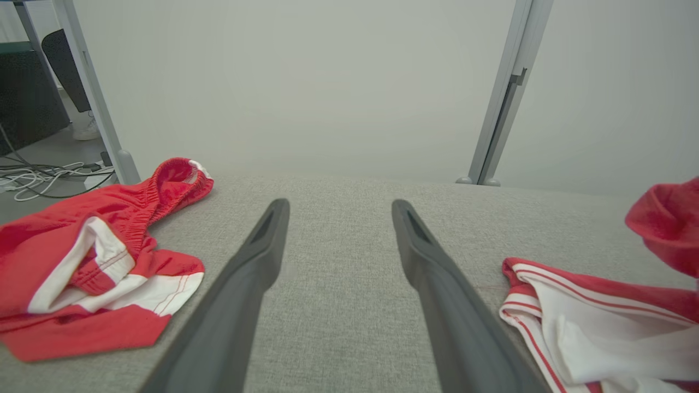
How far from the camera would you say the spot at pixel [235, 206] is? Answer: 31.4 cm
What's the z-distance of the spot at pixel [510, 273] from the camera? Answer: 22.0 cm
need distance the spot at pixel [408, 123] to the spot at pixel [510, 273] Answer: 46.5 cm
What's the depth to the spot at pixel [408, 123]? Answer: 62.6 cm
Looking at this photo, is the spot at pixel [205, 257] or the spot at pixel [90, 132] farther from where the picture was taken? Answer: the spot at pixel [90, 132]
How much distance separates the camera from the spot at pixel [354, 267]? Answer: 23.2 cm
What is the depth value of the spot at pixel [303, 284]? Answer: 21.6 cm
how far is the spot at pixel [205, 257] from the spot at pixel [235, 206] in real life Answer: 8.5 cm
